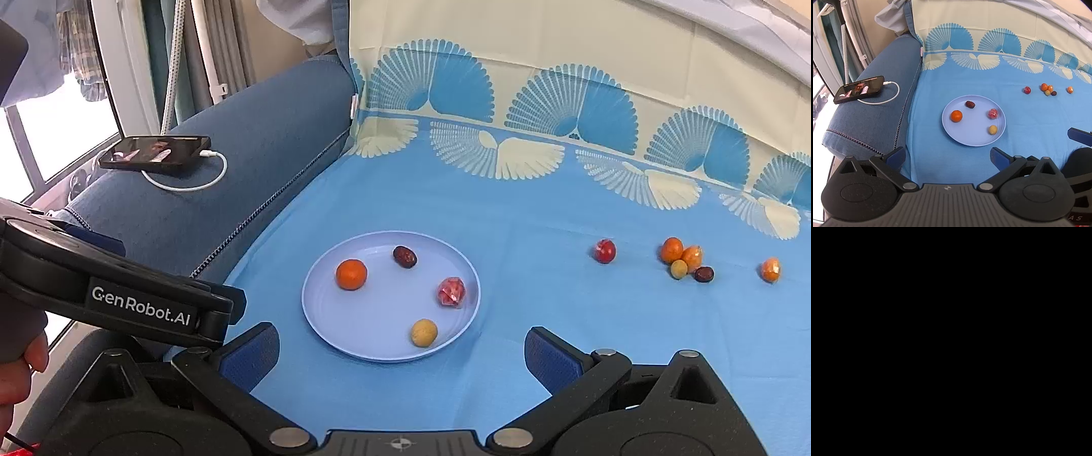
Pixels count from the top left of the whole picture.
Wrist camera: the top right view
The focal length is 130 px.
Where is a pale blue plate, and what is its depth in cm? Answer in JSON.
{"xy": [970, 138], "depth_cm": 36.4}
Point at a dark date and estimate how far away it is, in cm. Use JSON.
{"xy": [970, 104], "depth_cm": 42.8}
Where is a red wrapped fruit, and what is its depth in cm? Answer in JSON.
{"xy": [993, 113], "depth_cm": 38.9}
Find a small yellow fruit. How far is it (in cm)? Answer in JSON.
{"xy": [992, 130], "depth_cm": 35.5}
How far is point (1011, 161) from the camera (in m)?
0.09
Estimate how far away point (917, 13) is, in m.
0.51
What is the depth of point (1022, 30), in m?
0.53
